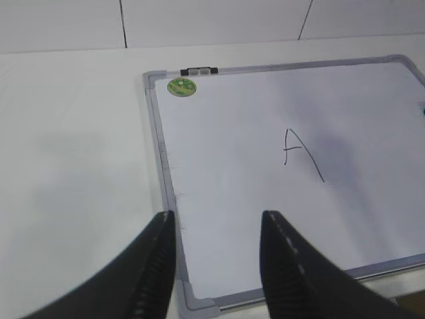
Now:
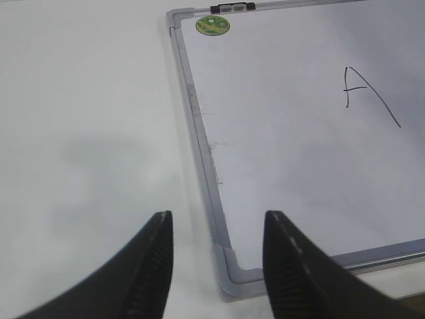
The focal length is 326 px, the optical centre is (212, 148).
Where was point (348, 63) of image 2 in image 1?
[288, 126]
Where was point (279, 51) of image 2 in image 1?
[235, 113]
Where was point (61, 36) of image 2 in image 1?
[50, 92]
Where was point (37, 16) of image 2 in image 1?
[28, 72]
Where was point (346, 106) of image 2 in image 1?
[284, 163]
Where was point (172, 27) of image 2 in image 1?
[147, 88]
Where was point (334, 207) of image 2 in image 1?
hidden
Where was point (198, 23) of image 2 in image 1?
[169, 85]
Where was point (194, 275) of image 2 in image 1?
hidden
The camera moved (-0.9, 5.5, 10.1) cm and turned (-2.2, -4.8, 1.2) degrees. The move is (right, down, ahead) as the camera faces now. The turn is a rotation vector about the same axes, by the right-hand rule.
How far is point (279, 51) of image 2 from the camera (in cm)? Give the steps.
In image 1: (235, 113)
Lens distortion: small
Without the rotation = (235, 113) rotated by (2.2, 4.8, -1.2) degrees = (262, 99)
Parallax in y = 99 - 51 = 48 px
Pixels from centre = 99 - 148 = -49 px
Depth = (focal length * move down - pixels from centre * move ahead) / parallax = (326 * 5.5 - (-49) * 10.1) / 48 = (1793 - (-494.9)) / 48 = 2287.9 / 48 = 47.7 cm
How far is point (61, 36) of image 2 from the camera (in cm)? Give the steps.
In image 1: (50, 92)
Lens distortion: small
Without the rotation = (50, 92) rotated by (2.2, 4.8, -1.2) degrees = (81, 84)
Parallax in y = 84 - 36 = 48 px
Pixels from centre = 84 - 148 = -64 px
Depth = (focal length * move down - pixels from centre * move ahead) / parallax = (326 * 5.5 - (-64) * 10.1) / 48 = (1793 - (-646.4)) / 48 = 2439.4 / 48 = 50.8 cm
